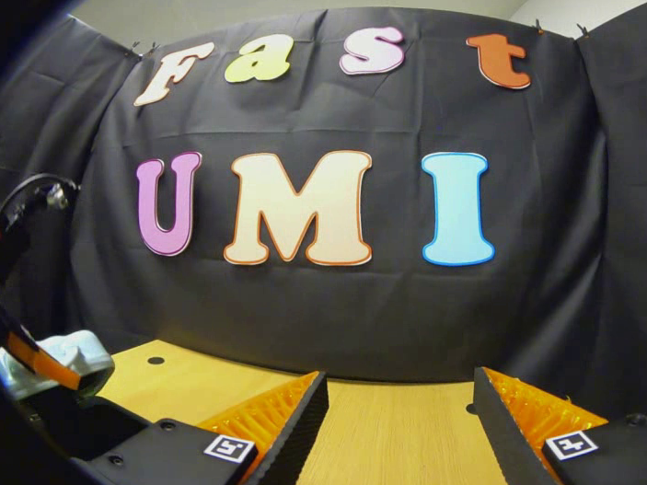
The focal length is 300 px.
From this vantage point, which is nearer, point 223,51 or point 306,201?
point 306,201

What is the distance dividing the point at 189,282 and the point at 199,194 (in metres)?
0.25

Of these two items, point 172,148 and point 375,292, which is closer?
point 375,292

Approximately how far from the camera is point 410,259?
61.3 centimetres

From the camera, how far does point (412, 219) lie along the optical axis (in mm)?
620

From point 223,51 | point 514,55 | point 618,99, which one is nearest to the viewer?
point 618,99

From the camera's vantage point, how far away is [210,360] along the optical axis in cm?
73.7

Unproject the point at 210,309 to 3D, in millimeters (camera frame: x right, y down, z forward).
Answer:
(-307, 193, 716)

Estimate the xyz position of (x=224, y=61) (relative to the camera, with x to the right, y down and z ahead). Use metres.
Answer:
(-0.392, -0.673, 0.774)

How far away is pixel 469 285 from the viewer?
0.58 m

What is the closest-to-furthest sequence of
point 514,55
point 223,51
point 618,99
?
point 618,99 → point 514,55 → point 223,51

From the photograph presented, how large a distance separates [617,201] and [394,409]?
0.84 m

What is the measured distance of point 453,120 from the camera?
0.62m

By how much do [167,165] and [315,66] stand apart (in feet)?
1.72

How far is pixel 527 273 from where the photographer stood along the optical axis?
0.55 m

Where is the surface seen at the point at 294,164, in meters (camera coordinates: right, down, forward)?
(-0.078, -0.210, 0.682)

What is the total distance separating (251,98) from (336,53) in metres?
0.29

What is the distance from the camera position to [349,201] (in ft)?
2.14

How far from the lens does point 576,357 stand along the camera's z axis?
0.52 meters

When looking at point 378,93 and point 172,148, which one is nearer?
point 378,93

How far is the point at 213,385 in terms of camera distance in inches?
24.06

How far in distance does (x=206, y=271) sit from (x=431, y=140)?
66.6cm

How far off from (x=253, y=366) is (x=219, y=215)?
1.481 feet
